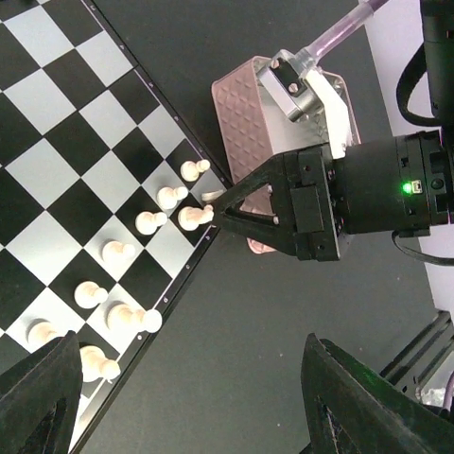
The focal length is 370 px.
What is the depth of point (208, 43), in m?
0.357
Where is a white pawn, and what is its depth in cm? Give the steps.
Position in the image: (89, 295)
Endpoints: (83, 282), (96, 305)
Size in the image = √((96 - 83)² + (305 - 282)²) = 26 px
Physical size ≈ 1.6 cm
Depth = focal length · physical size / size in the image = 370 · 1.6 / 26 = 22.8 cm
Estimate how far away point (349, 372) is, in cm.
7.1
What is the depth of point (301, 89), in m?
0.222
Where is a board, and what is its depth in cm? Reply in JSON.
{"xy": [32, 137], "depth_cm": 21.8}
